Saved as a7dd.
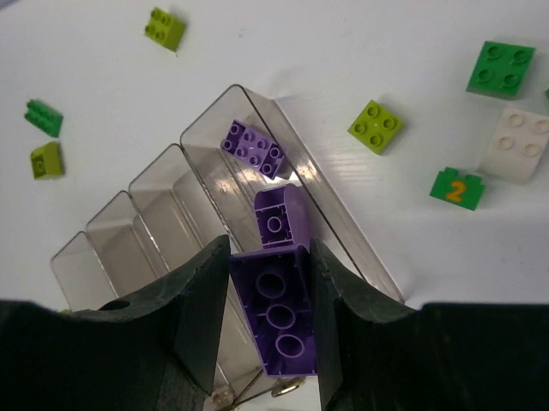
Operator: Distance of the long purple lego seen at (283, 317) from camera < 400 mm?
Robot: Yes
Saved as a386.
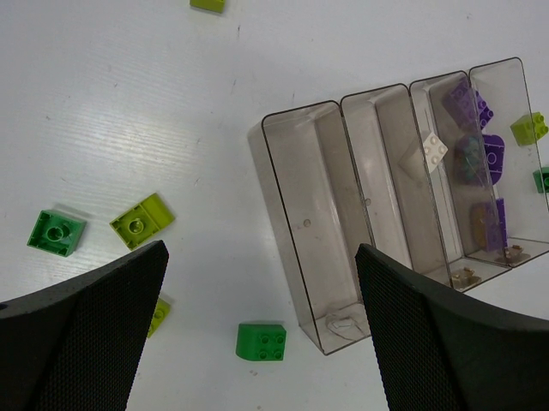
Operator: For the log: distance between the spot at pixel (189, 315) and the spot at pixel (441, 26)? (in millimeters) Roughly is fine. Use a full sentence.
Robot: The actual distance between the spot at pixel (189, 315) and the spot at pixel (441, 26) is close to 445 mm.
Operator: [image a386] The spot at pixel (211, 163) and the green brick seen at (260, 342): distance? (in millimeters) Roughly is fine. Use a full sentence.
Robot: distance from the spot at pixel (211, 163) to the green brick seen at (260, 342) is roughly 185 mm
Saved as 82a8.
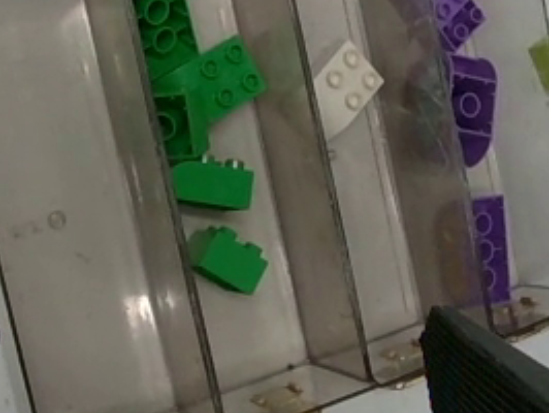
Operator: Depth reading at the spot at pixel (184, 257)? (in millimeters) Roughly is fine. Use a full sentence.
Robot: Relative to the camera, the spot at pixel (184, 257) sits at a depth of 352 mm.
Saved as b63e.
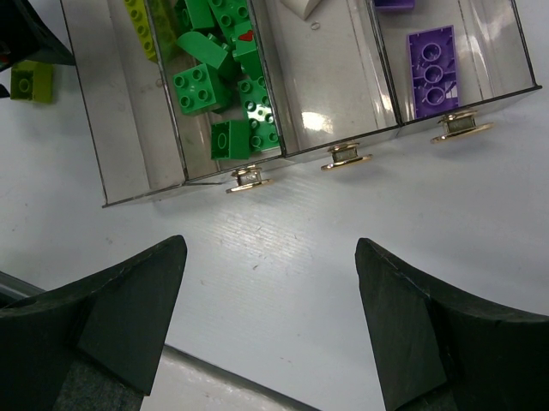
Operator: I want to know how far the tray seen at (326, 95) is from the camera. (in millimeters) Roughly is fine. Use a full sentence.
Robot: The tray seen at (326, 95) sits 287 mm from the camera.
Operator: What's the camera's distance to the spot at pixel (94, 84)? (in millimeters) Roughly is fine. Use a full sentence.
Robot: From the look of it, the spot at pixel (94, 84) is 294 mm from the camera.
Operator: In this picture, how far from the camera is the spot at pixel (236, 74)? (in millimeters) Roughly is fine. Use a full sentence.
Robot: From the viewpoint of this photo, the spot at pixel (236, 74) is 296 mm away.
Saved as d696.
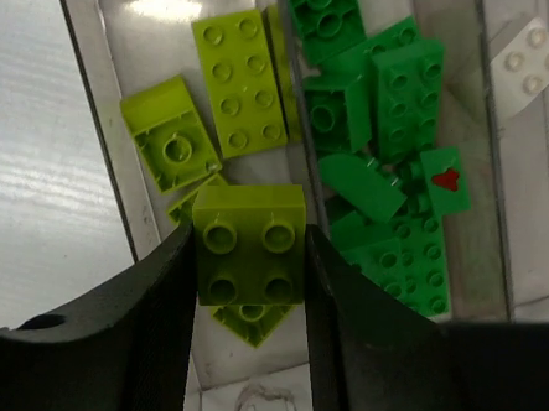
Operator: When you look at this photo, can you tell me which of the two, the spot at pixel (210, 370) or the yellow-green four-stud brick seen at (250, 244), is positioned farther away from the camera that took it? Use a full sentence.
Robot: Checking the spot at pixel (210, 370) against the yellow-green four-stud brick seen at (250, 244), the farther from the camera turns out to be the spot at pixel (210, 370).
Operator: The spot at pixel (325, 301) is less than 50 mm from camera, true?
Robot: No
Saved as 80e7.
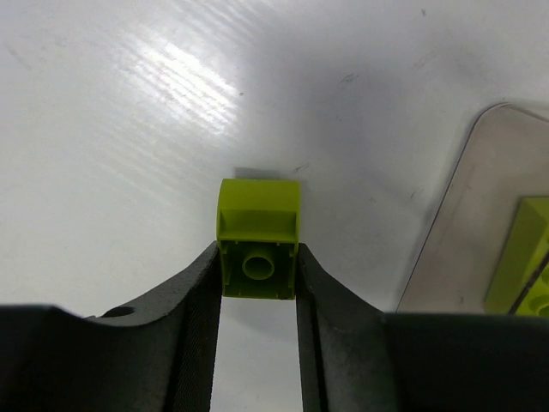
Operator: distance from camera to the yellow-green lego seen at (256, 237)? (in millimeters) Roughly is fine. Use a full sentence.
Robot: The depth of the yellow-green lego seen at (256, 237) is 126 mm.
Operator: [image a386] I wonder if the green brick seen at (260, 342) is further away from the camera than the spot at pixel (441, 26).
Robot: No
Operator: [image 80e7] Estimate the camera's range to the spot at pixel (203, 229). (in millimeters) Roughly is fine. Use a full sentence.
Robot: From where the picture was taken, the spot at pixel (203, 229) is about 160 mm away.
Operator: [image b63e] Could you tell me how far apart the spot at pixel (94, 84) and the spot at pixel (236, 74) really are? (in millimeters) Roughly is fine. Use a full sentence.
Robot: The vector from the spot at pixel (94, 84) to the spot at pixel (236, 74) has a length of 126 mm.
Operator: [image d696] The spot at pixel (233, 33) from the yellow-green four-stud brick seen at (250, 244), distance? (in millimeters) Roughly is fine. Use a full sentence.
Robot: As the crow flies, the spot at pixel (233, 33) to the yellow-green four-stud brick seen at (250, 244) is 115 mm.
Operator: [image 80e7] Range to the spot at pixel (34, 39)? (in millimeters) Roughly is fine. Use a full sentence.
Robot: The spot at pixel (34, 39) is at a depth of 124 mm.
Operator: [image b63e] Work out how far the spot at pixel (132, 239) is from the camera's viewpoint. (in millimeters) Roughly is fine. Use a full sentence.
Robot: The distance between the lens and the spot at pixel (132, 239) is 347 mm.
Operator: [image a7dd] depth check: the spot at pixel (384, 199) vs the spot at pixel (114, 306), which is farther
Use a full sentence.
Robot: Between the spot at pixel (384, 199) and the spot at pixel (114, 306), the one lying at greater depth is the spot at pixel (384, 199).
